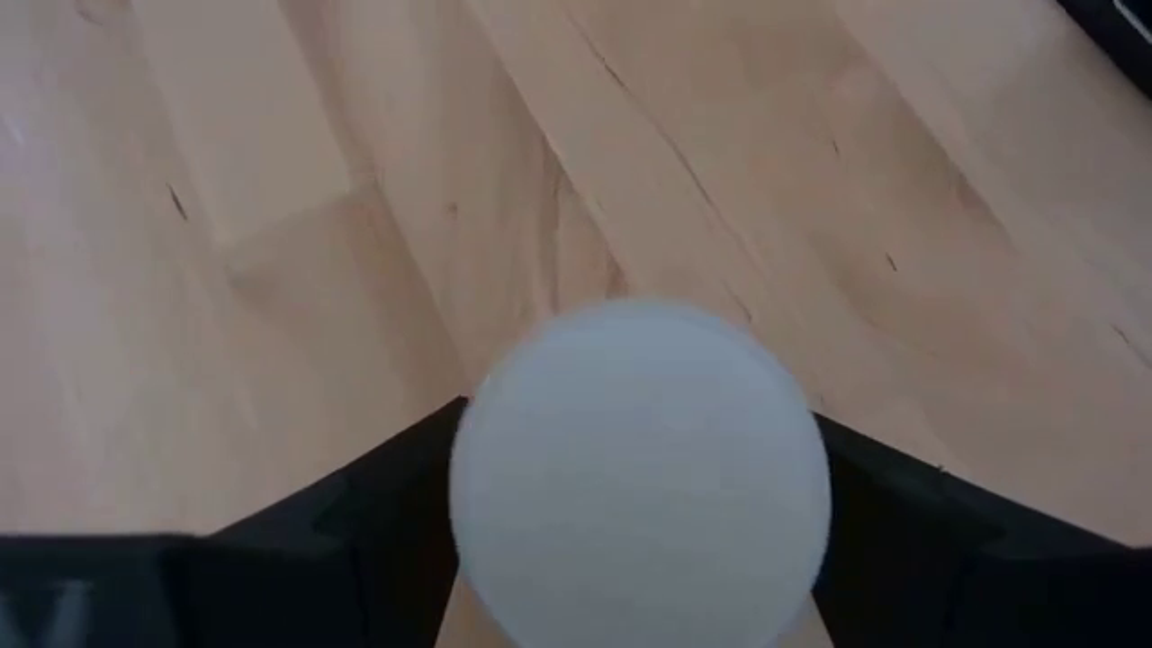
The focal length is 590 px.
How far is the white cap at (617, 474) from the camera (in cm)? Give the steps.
True size ≈ 4.4 cm
Opposite edges: (452, 474), (827, 474)
Size in the image = 827 - 452 = 375 px
Distance = focal length · true size / size in the image = 590 · 4.4 / 375 = 6.9 cm
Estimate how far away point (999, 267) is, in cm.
15.0
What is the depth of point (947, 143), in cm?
16.1
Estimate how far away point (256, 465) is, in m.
0.142
